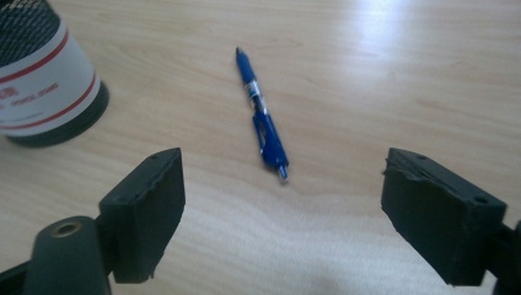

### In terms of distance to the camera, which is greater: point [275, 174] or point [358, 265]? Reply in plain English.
Point [275, 174], it's more distant.

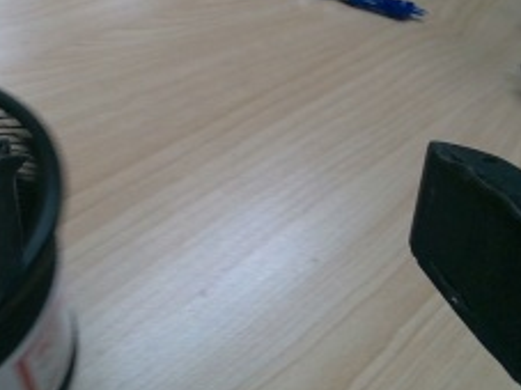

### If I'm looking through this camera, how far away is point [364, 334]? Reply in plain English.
It's about 8.7 inches away.

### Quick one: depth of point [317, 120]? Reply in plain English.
Somewhere near 11.9 inches.

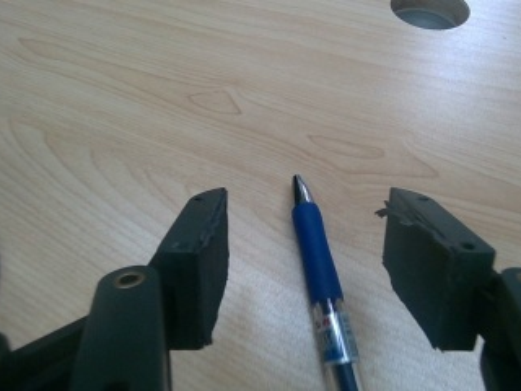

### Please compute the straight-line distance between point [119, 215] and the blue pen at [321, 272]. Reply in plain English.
~3.5 inches

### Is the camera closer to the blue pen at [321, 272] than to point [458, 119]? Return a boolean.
true

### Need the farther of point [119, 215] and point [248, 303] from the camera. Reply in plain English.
Point [119, 215] is farther.

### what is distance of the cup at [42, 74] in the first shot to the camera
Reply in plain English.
About 6.8 inches.

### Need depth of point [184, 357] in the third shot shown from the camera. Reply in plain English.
It's about 4.8 inches away.

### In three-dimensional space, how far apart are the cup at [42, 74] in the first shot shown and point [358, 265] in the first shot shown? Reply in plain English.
Roughly 8.9 inches in a straight line.

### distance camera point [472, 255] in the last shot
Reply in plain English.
Its depth is about 2.6 inches.

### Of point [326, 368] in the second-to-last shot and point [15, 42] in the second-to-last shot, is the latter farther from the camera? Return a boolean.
true

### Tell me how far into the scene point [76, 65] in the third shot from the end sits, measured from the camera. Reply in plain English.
Looks like 7.6 inches.

